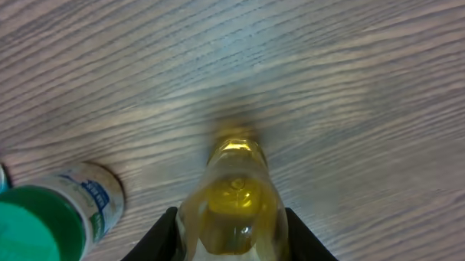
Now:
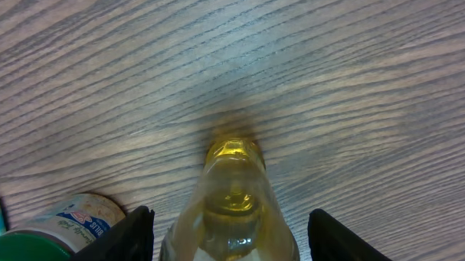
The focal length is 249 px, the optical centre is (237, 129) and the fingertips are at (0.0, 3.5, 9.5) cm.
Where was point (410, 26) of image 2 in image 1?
[372, 11]
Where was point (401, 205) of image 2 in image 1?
[367, 173]
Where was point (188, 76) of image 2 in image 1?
[174, 56]
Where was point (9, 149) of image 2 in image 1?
[14, 123]
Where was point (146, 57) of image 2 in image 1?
[136, 40]
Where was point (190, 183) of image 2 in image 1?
[176, 153]
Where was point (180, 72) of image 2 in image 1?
[167, 53]
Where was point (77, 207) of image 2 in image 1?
[75, 172]
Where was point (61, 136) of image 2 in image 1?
[60, 111]
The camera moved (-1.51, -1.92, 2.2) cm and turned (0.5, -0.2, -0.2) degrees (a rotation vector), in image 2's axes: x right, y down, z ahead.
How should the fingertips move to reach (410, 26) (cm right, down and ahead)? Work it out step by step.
In image 1: (372, 11)
Lens distortion: small
Corrected for the turn = (372, 11) rotated by (-0.5, 0.2, 0.2) degrees = (373, 14)
Shift in x = 373 − 410 = -37 px
Pixels from centre = 373 − 237 = 136 px
Depth = (focal length × move right − pixels from centre × move ahead) ÷ shift = (249 × (-1.51) − 136 × 2.2) ÷ (-37) = (-375.99 − 299.2) ÷ (-37) = -675.19 ÷ (-37) = 18.2 cm
Right of the camera ≈ 12.8 cm
Down from the camera ≈ -7.7 cm
From the fingertips = (right, down, depth) − fingertips = (12.8, -7.7, 18.2) − (0.0, 3.5, 9.5) = (12.8, -11.2, 8.7) cm
Is that point where the fingertips would close? no
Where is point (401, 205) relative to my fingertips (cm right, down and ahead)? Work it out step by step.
In image 1: (367, 173)
Lens distortion: small
Corrected for the turn = (367, 173) rotated by (-0.5, 0.2, 0.2) degrees = (368, 176)
Shift in x = 368 − 401 = -33 px
Pixels from centre = 368 − 237 = 131 px
Depth = (focal length × move right − pixels from centre × move ahead) ÷ shift = (249 × (-1.51) − 131 × 2.2) ÷ (-33) = (-375.99 − 288.2) ÷ (-33) = -664.19 ÷ (-33) = 20.1 cm
Right of the camera ≈ 13.4 cm
Down from the camera ≈ 6.2 cm
From the fingertips = (right, down, depth) − fingertips = (13.4, 6.2, 20.1) − (0.0, 3.5, 9.5) = (13.4, 2.7, 10.6) cm
Is that point where the fingertips would close? no
